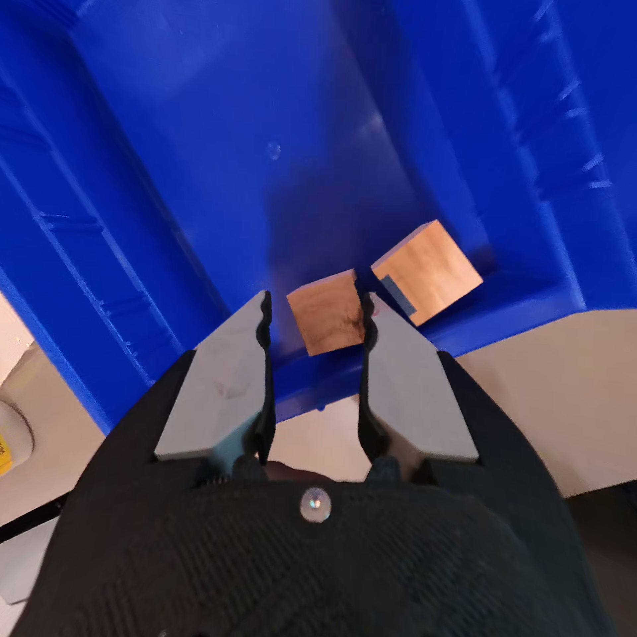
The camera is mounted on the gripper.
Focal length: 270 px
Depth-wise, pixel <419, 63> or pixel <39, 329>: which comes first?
pixel <39, 329>

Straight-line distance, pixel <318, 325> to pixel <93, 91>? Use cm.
21.8 cm

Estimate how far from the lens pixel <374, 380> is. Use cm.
8.1 cm

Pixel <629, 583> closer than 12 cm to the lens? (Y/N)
N

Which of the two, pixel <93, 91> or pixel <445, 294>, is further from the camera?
pixel <93, 91>

